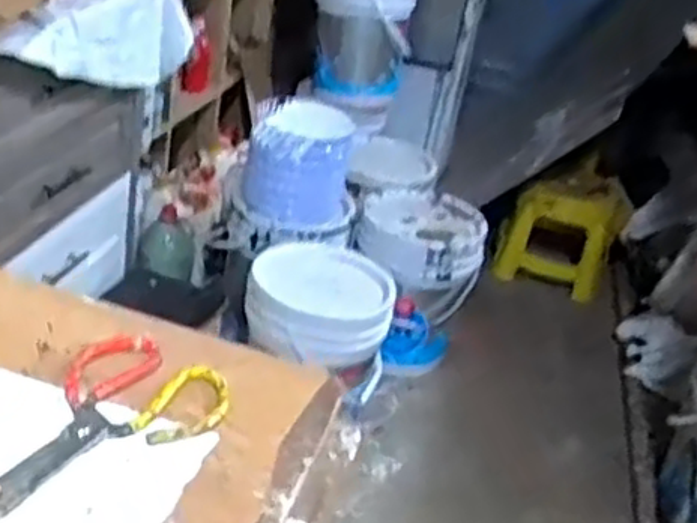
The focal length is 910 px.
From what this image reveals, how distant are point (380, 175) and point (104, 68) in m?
0.879

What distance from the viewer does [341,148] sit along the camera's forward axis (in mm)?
2115

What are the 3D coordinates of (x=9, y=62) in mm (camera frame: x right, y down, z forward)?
(-498, -294, 1311)

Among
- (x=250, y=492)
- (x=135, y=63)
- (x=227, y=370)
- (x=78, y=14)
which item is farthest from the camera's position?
(x=135, y=63)

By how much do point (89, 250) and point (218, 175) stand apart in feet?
2.338

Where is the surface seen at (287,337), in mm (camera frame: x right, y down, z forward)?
(-117, 145, 1736)

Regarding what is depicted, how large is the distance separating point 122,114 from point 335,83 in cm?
113.2

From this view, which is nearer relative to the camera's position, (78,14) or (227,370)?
(227,370)

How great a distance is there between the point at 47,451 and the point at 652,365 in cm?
197.8

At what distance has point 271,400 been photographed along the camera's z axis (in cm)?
73.1

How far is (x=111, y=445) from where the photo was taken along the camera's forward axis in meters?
0.635

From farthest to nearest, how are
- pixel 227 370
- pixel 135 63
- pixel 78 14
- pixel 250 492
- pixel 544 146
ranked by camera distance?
pixel 544 146 → pixel 135 63 → pixel 78 14 → pixel 227 370 → pixel 250 492

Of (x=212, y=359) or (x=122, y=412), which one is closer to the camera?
(x=122, y=412)

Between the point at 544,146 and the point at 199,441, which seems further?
the point at 544,146

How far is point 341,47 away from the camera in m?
2.794

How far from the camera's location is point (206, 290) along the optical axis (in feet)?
6.490

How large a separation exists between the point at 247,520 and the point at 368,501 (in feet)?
4.016

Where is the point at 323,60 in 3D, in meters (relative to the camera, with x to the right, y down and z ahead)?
(-0.079, -0.613, 2.825)

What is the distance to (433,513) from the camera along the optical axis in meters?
1.741

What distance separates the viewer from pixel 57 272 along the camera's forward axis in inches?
66.17

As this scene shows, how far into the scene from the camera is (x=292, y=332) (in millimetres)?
1739

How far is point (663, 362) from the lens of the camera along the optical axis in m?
2.302

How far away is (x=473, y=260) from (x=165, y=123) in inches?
34.52
